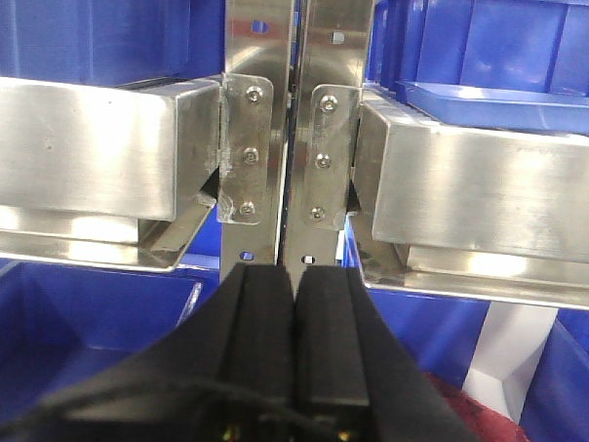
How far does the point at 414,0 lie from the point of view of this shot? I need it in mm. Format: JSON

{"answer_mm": 686}

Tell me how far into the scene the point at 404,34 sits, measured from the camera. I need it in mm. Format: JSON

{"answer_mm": 709}

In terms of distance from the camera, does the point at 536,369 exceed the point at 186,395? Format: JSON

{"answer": true}

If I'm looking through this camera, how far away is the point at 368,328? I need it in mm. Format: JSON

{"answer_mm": 92}

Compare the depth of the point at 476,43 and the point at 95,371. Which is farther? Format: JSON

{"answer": "point at 95,371"}

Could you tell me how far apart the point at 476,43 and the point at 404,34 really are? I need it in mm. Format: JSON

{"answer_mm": 102}

